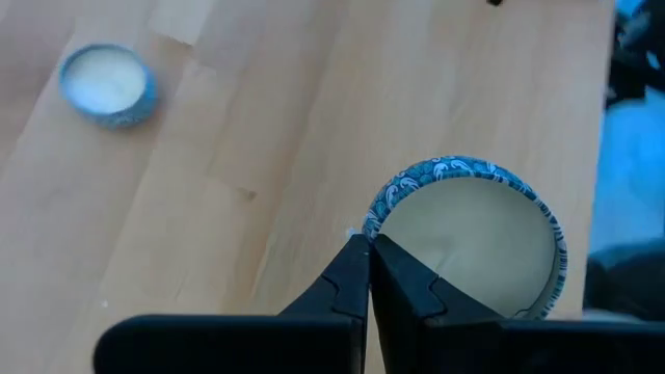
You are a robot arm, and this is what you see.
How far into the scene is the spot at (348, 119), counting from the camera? 183 millimeters.
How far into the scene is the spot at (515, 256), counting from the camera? 107 millimeters.
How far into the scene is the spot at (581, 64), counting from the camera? 238 millimeters.
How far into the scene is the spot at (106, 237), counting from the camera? 270 millimeters.
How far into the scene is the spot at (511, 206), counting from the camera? 103 millimeters.
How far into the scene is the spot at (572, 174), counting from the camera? 220 millimeters.
